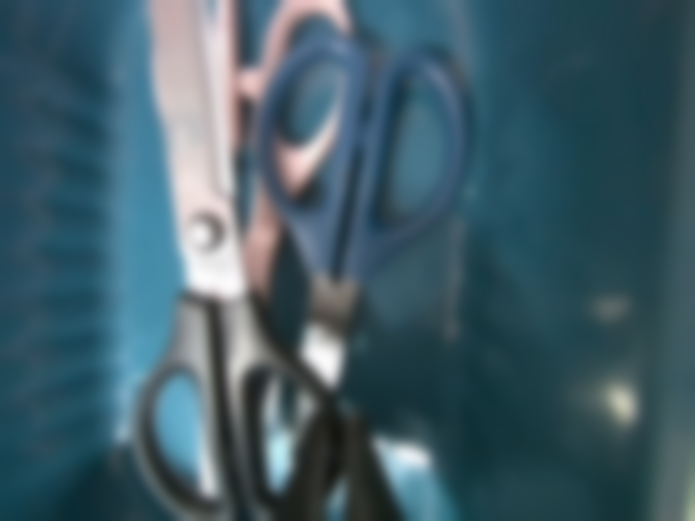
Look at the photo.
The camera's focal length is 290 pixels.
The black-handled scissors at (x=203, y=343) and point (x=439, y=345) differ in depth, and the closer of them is the black-handled scissors at (x=203, y=343).
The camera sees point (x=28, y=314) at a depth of 9.0 cm.
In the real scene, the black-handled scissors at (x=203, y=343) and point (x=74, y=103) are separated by 9.3 cm, point to point.
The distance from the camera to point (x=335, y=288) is 10.1 cm.
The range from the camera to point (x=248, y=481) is 8.5 cm.
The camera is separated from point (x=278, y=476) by 10.4 cm.
